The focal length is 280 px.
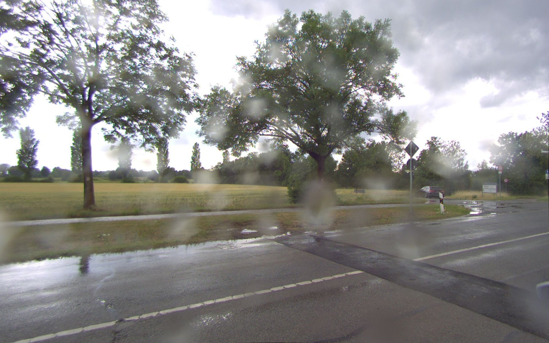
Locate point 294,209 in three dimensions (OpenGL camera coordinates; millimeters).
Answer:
(845, -1665, -13633)

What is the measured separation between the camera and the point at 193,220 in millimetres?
10064

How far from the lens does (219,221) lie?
10.2 metres

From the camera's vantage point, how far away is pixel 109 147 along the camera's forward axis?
15270 mm

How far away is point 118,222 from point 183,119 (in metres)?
7.08

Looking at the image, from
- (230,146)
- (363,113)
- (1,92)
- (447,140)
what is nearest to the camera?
(1,92)

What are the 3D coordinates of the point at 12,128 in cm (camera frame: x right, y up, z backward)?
(-1335, 218, -1422)

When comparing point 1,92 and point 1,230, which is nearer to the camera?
point 1,230

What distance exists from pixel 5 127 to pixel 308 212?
15.3m

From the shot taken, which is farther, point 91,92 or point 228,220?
point 91,92

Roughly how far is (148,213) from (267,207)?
20.2ft

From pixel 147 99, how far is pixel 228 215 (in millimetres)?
6118

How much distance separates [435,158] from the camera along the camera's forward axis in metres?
52.8

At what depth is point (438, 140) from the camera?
5705 cm

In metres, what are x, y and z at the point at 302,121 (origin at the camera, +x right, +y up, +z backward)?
(1.59, 3.00, -17.02)

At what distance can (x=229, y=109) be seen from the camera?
1780 centimetres

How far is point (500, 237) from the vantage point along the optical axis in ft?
23.1

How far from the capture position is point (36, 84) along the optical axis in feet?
35.5

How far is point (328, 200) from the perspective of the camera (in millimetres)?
19942

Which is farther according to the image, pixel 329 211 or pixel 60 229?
pixel 329 211

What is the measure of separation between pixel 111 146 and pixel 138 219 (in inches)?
282

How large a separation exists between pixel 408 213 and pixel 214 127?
1235 cm

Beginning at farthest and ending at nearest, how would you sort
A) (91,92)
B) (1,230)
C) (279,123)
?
(279,123), (91,92), (1,230)
